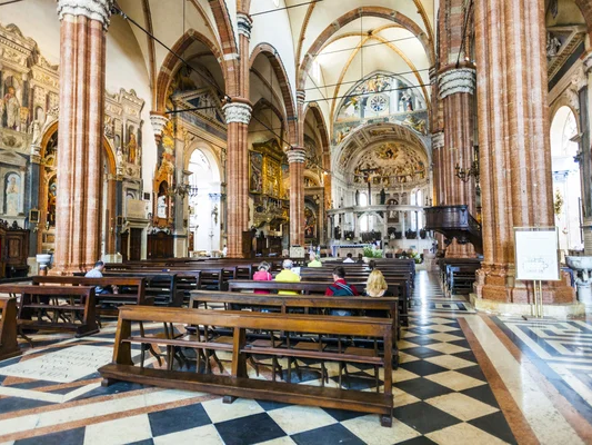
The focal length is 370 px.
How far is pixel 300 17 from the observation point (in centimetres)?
2167

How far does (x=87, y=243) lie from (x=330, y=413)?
7.39m

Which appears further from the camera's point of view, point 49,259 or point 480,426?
point 49,259

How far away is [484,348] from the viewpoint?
14.6 ft

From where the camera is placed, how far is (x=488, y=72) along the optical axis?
7.35 m

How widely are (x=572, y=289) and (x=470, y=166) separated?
7.03 meters

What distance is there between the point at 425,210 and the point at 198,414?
9.21 metres

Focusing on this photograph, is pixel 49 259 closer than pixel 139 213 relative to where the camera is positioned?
Yes

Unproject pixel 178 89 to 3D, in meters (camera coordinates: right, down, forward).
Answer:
(-6.44, -7.26, 20.07)

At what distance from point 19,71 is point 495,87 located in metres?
14.5

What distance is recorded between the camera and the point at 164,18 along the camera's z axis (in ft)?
56.5

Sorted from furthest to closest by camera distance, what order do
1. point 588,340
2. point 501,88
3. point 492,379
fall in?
1. point 501,88
2. point 588,340
3. point 492,379

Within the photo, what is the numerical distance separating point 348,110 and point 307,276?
83.7 feet

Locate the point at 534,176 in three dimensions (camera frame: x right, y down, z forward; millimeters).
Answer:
(4297, -829, 6616)

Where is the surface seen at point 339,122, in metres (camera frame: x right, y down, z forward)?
(3.61, -8.29, 30.63)

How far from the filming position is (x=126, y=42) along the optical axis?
56.2 feet

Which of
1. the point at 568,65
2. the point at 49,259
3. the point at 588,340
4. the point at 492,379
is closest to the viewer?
the point at 492,379

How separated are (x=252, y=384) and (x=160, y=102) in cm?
1843

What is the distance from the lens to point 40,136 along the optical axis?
12993mm

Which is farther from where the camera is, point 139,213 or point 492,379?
point 139,213

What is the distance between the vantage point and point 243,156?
15.6 meters

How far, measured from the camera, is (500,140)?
6.93 m

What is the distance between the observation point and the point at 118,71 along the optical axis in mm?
16612
